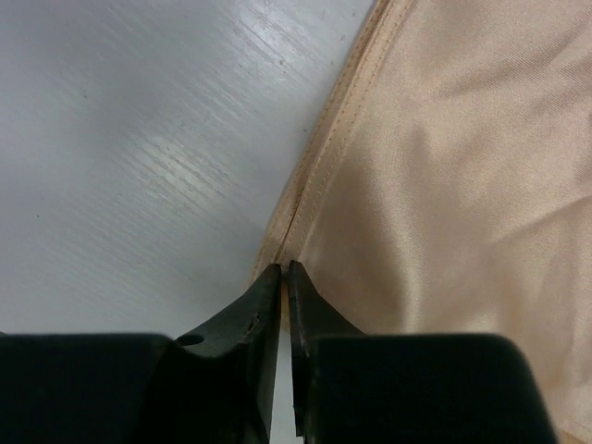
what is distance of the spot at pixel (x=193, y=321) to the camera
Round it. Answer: About 16 cm
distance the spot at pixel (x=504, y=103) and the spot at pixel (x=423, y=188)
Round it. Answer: About 4 cm
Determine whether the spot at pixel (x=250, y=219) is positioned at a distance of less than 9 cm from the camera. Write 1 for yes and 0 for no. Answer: 0
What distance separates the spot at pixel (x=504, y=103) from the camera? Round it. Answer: About 14 cm
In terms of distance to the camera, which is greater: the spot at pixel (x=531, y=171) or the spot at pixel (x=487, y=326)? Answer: The spot at pixel (x=487, y=326)
